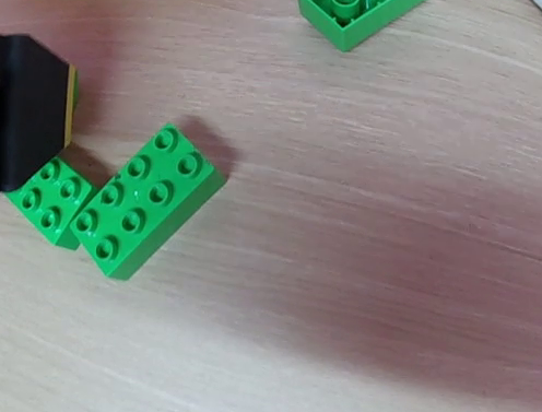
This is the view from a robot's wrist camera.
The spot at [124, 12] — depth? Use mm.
About 234 mm
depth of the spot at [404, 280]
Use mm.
About 179 mm
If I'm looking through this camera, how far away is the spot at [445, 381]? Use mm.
About 167 mm
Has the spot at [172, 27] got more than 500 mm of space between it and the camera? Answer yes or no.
No
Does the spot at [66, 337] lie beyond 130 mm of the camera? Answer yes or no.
Yes
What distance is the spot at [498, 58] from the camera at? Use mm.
About 195 mm
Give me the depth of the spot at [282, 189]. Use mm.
About 196 mm
